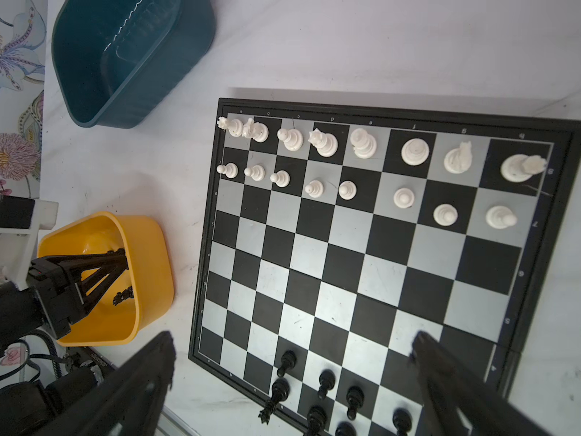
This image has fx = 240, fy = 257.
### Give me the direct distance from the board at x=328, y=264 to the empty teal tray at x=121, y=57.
438 mm

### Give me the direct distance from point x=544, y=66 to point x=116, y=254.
504 mm

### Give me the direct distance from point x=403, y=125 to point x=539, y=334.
189 mm

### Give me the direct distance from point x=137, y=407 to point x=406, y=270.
199 mm

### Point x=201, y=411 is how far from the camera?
365 mm

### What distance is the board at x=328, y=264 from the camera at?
242 mm

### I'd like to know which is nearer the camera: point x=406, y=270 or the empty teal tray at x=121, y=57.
point x=406, y=270

